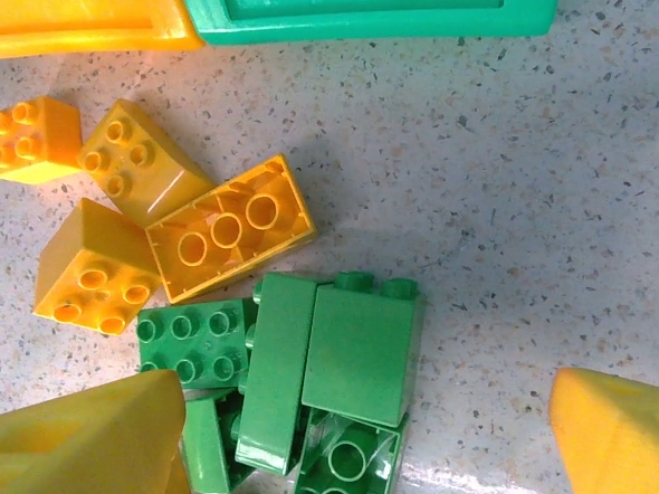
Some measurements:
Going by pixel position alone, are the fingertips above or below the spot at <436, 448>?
Above.
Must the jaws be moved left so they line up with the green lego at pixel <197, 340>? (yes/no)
Yes.
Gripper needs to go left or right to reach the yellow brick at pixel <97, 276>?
left
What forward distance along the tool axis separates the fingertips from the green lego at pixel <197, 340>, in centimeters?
6.1
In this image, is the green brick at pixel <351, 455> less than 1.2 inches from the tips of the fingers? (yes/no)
No.
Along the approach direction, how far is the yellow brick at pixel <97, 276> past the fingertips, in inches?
2.5
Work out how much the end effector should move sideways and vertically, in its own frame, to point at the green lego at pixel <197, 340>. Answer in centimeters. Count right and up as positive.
-6.3, -3.8
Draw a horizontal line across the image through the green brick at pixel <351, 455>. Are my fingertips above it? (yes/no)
Yes.
